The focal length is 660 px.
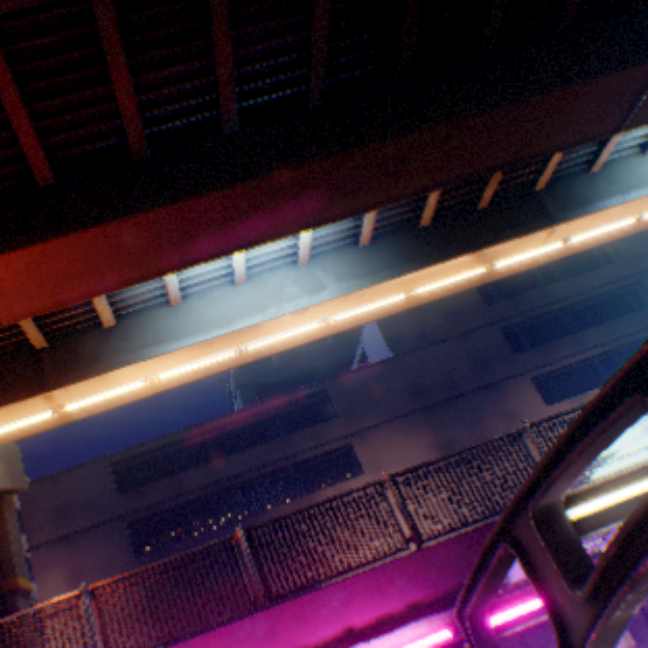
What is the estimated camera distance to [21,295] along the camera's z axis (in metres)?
12.0

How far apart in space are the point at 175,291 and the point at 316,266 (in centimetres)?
383

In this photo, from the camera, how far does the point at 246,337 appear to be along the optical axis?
56.3 feet

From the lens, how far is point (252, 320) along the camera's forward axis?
16.8 m

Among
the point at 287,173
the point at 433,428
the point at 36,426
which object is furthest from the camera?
the point at 433,428

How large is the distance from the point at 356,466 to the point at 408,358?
6.14 m

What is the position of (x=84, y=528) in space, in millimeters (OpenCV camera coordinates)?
(-11045, 9380, 29087)

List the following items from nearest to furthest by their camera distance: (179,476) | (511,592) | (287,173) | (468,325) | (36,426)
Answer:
(511,592)
(287,173)
(36,426)
(179,476)
(468,325)

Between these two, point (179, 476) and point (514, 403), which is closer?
point (179, 476)

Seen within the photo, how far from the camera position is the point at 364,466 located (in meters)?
31.7

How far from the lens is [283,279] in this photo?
1744 cm

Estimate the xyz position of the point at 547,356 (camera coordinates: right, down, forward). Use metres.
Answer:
(11.05, 1.68, 35.29)

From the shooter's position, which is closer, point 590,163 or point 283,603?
point 283,603

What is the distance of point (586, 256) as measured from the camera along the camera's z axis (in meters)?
39.4

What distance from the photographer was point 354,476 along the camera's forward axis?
31.6 meters

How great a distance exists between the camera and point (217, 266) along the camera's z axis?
1655cm

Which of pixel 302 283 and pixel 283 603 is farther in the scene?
pixel 302 283

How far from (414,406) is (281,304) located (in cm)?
1775

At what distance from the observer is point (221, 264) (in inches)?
653

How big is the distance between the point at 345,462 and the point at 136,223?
76.4 ft

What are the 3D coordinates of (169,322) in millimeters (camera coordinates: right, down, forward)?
(-4002, -11, 16558)

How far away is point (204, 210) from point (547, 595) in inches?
336

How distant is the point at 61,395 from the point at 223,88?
8.67 metres
